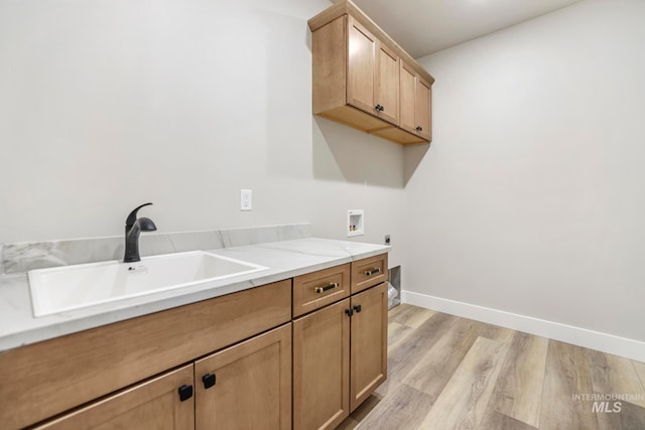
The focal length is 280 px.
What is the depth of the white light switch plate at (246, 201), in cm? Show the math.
Edge pixels: (246, 189), (246, 211)
Actual size ≈ 12.3 cm
Size in the image = 211 − 189 = 22 px
Distance from the camera = focal length × actual size ÷ size in the image = 280 × 12.3 ÷ 22 = 156.5 cm
